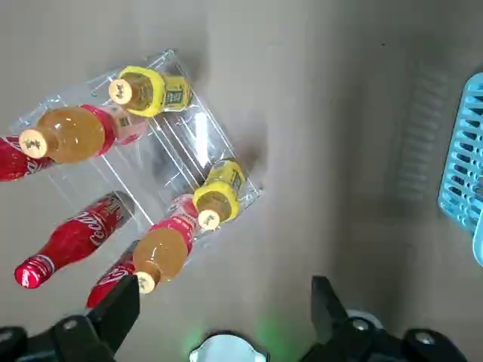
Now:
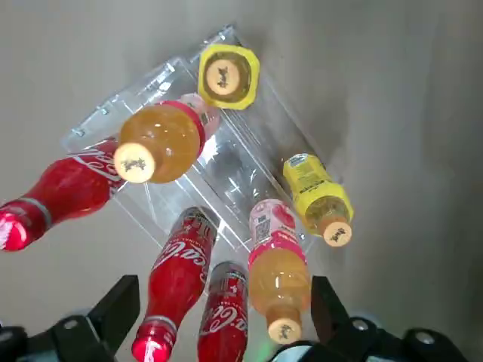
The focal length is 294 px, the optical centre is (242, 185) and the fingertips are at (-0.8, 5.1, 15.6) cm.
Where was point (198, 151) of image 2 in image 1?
[103, 144]
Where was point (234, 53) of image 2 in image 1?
[141, 74]
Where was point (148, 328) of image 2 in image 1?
[32, 261]
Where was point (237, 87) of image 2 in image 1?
[130, 99]
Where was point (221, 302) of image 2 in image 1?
[119, 265]
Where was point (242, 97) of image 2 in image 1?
[146, 108]
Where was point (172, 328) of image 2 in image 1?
[50, 266]
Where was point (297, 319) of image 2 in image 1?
[156, 277]
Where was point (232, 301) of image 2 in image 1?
[128, 267]
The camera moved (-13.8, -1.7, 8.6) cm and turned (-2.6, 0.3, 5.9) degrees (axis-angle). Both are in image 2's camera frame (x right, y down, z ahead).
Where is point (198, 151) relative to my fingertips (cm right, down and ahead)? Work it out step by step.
In image 1: (103, 144)
Lens distortion: small
With the camera's turn undone = (103, 144) rotated by (2.6, -0.3, -5.9) degrees = (96, 145)
Shift in x = 96 - 198 = -102 px
Pixels from centre = 96 - 242 = -146 px
Depth = (focal length * move right - pixels from centre * move ahead) / shift = (294 * (-13.8) - (-146) * 8.6) / (-102) = (-4057.2 - (-1255.6)) / (-102) = -2801.6 / (-102) = 27.5 cm
Right of the camera = (x - centre x) * depth / focal length = (198 - 242) * 27.5 / 294 = -4.1 cm
Down from the camera = (y - centre y) * depth / focal length = (151 - 185) * 27.5 / 294 = -3.2 cm
From the fingertips = (right, down, depth) - fingertips = (-4.1, -3.2, 27.5) - (-0.8, 5.1, 15.6) = (-3.3, -8.3, 11.9) cm
Is that point where the fingertips would close? no
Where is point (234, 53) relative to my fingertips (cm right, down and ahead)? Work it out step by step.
In image 1: (141, 74)
Lens distortion: small
With the camera's turn undone = (141, 74) rotated by (2.6, -0.3, -5.9) degrees = (126, 70)
Shift in x = 126 - 234 = -108 px
Pixels from centre = 126 - 242 = -116 px
Depth = (focal length * move right - pixels from centre * move ahead) / shift = (294 * (-13.8) - (-116) * 8.6) / (-108) = (-4057.2 - (-997.6)) / (-108) = -3059.6 / (-108) = 28.3 cm
Right of the camera = (x - centre x) * depth / focal length = (234 - 242) * 28.3 / 294 = -0.8 cm
Down from the camera = (y - centre y) * depth / focal length = (53 - 185) * 28.3 / 294 = -12.7 cm
From the fingertips = (right, down, depth) - fingertips = (-0.8, -12.7, 28.3) - (-0.8, 5.1, 15.6) = (0.0, -17.8, 12.7) cm
Is that point where the fingertips would close? no
